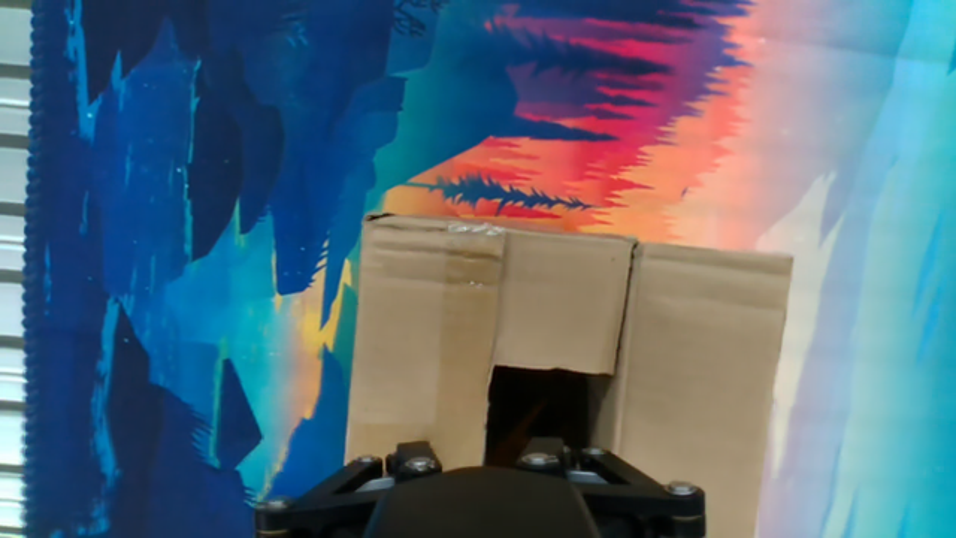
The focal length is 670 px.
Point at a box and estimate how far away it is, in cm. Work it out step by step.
Location: (652, 316)
Edge pixels: (354, 350), (771, 399)
Apparent span = √((771 − 354)² + (399 − 350)²) = 420 px
Actual span ≈ 14.4 cm
Depth = focal length × actual span / apparent span = 670 × 14.4 / 420 = 23.0 cm
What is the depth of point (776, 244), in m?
0.409
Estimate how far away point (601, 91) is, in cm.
39.7
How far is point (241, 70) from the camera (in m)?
0.392
